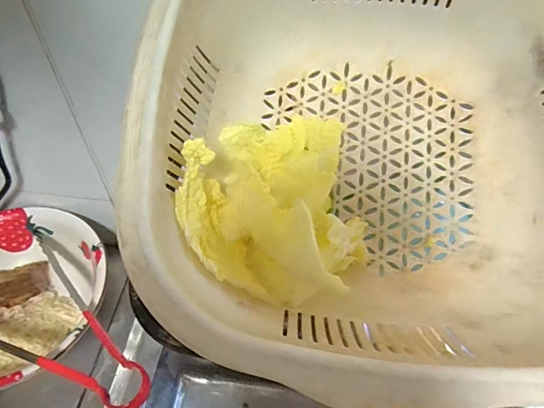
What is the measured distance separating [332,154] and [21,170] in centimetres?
42.7

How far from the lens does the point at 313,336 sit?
0.728 feet

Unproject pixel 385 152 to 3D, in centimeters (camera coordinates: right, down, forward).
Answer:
(8.2, -3.7, 29.6)

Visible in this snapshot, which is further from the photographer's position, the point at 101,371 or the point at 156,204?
the point at 101,371

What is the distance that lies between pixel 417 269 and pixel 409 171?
69 mm

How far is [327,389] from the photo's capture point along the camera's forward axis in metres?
0.171

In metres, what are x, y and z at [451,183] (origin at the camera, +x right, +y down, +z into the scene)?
(0.126, -0.014, 0.288)

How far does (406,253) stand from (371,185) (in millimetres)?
53

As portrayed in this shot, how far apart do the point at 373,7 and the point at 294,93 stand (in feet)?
0.260

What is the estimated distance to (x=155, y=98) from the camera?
8.04 inches

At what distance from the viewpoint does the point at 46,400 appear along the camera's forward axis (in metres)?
0.490

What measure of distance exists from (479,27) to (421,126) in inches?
2.85

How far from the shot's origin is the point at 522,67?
0.267 metres

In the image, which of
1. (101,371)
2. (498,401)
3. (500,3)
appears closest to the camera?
(498,401)

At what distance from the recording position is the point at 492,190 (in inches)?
10.79

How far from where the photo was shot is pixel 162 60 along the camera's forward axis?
8.23 inches

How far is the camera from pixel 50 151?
1.758 feet

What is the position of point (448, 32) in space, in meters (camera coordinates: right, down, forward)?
(0.122, -0.119, 0.283)

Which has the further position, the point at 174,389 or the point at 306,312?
the point at 174,389

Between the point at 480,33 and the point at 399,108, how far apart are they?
70mm

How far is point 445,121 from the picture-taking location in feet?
0.978

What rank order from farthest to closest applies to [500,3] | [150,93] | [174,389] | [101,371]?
1. [174,389]
2. [101,371]
3. [500,3]
4. [150,93]

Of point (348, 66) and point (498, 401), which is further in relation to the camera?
point (348, 66)
